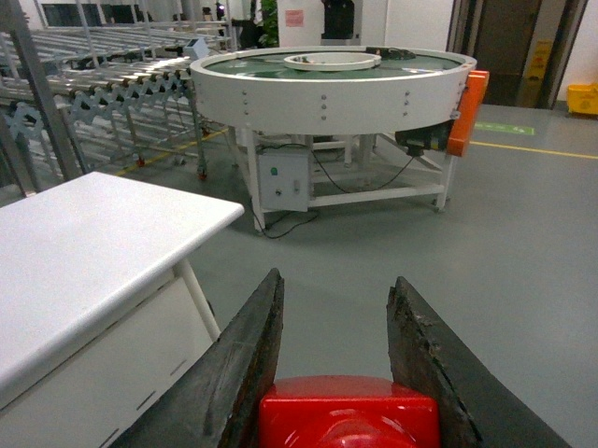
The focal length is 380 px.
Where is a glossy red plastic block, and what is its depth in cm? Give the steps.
Position in the image: (308, 411)
Opposite edges: (260, 412), (437, 412)
Size in the image = 437 - 260 = 177 px
Actual size ~ 3.1 cm
Distance from the camera = focal length * actual size / size in the image = 380 * 3.1 / 177 = 6.7 cm
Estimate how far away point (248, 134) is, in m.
1.759
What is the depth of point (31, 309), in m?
0.527
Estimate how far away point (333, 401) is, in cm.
6.5
